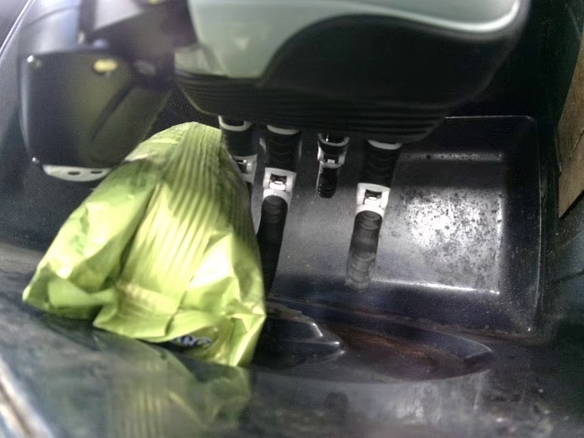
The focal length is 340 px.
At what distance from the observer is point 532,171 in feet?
0.843

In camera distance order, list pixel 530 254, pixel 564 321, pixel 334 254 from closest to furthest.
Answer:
1. pixel 564 321
2. pixel 530 254
3. pixel 334 254

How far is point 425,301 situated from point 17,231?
0.319 m

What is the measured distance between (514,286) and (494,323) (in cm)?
3.5

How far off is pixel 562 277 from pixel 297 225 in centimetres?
25.6

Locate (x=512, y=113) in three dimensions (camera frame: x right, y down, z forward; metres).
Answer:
(0.173, -0.090, 0.268)

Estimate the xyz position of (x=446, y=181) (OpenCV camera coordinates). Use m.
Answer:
(0.122, -0.031, 0.307)

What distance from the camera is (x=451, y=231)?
0.295 metres

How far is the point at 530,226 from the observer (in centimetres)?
25.0

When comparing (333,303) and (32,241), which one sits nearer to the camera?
(32,241)

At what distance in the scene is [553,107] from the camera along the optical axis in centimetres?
19.5

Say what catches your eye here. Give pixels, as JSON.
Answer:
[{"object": "packet", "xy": [169, 246]}]

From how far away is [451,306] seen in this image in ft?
0.902

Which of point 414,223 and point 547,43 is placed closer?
point 547,43

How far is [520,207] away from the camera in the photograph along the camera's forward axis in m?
0.263

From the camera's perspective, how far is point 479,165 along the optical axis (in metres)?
0.296

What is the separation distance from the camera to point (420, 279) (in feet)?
0.973
